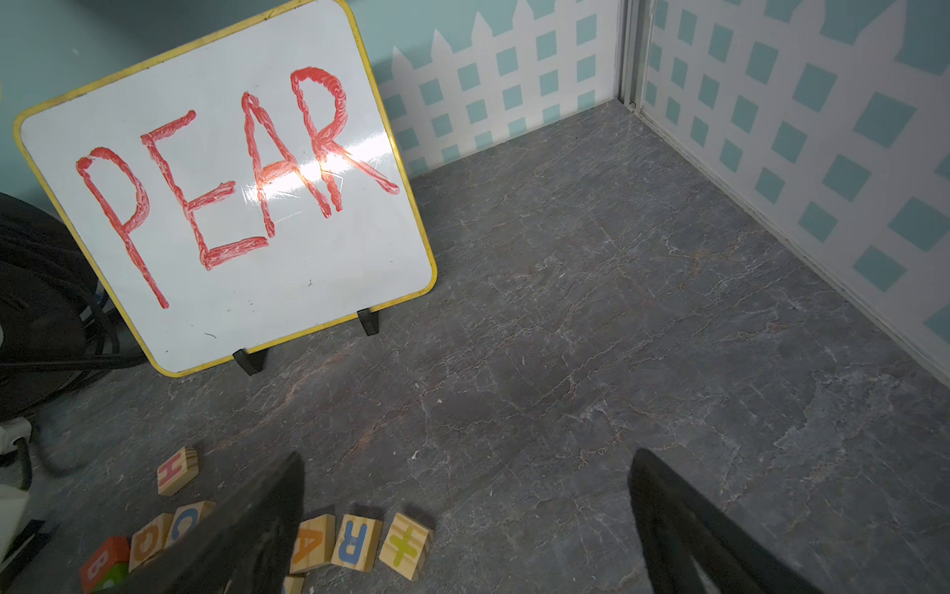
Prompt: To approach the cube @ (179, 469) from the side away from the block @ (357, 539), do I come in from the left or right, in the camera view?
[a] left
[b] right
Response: a

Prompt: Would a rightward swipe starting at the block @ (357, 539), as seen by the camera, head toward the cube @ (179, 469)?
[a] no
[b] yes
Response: a

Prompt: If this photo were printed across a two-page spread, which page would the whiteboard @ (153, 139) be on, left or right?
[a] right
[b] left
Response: b

